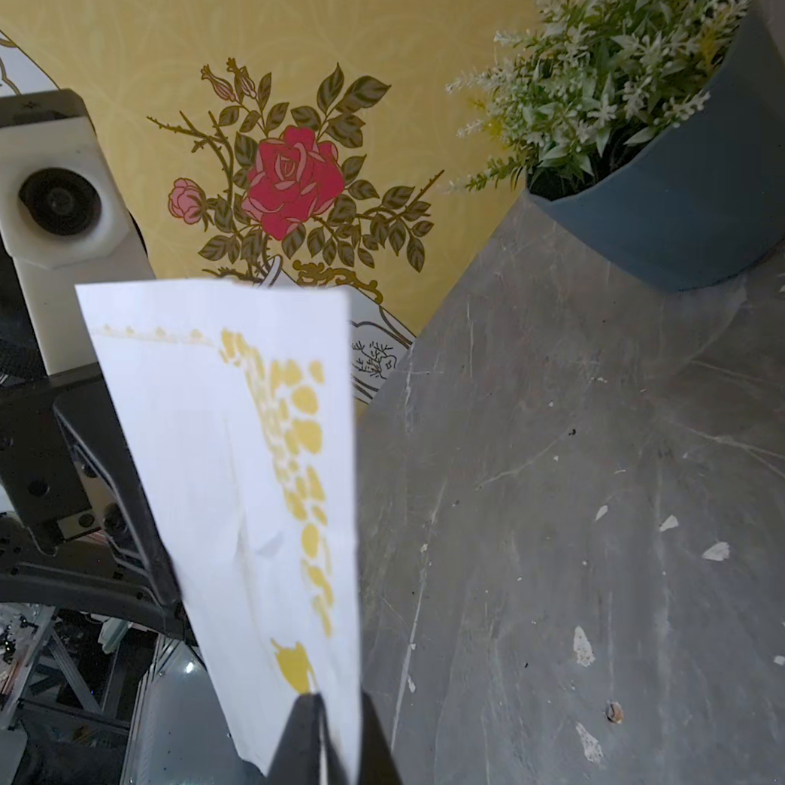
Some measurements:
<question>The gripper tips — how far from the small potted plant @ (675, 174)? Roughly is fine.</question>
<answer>Approx. 0.31 m</answer>
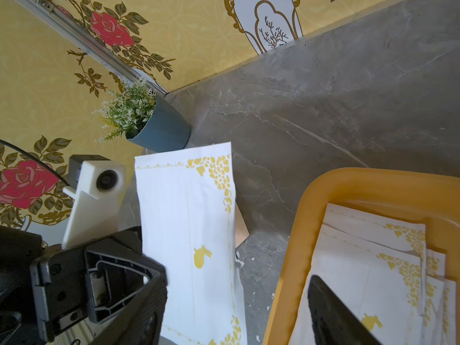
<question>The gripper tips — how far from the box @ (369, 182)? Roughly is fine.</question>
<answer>Approx. 0.19 m</answer>
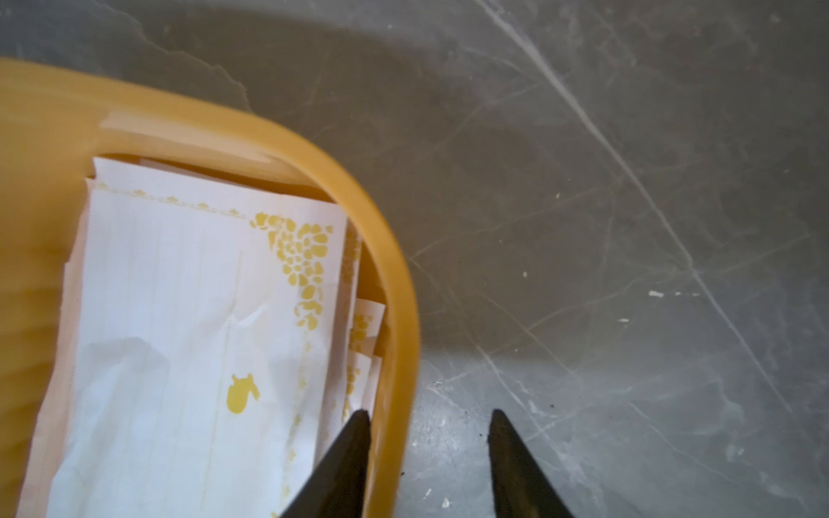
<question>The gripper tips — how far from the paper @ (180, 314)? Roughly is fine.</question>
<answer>Approx. 0.10 m</answer>
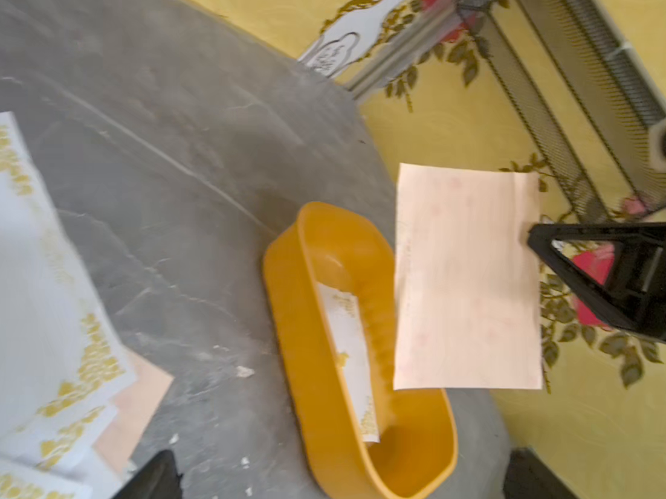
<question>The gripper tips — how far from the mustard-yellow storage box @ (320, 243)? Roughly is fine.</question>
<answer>Approx. 0.34 m</answer>
